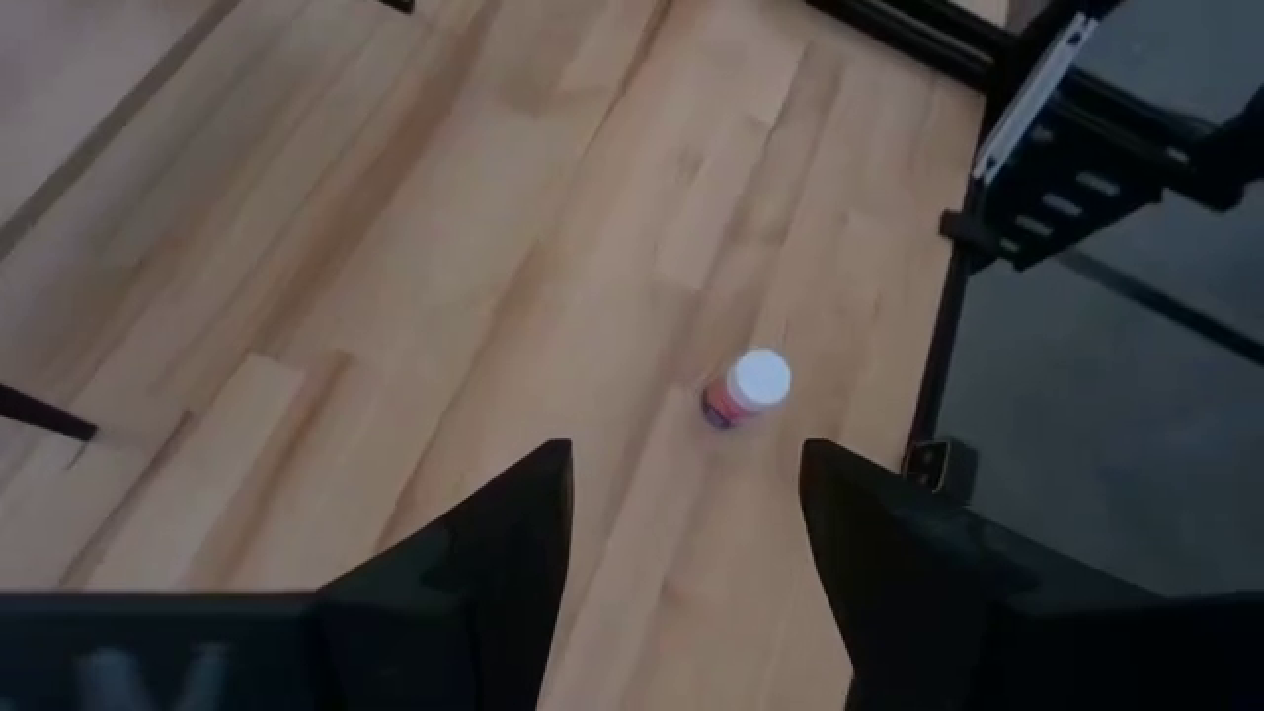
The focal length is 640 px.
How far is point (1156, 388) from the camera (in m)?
1.771
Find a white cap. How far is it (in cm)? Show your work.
Location: (761, 372)
Edge pixels: (738, 402), (782, 357)
Apparent span = sqrt((782 - 738)**2 + (402 - 357)**2) = 63 px
Physical span ~ 4.3 cm
Depth = focal length * physical span / apparent span = 640 * 4.3 / 63 = 43.7 cm
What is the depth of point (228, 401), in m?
0.417
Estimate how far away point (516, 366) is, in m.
0.466
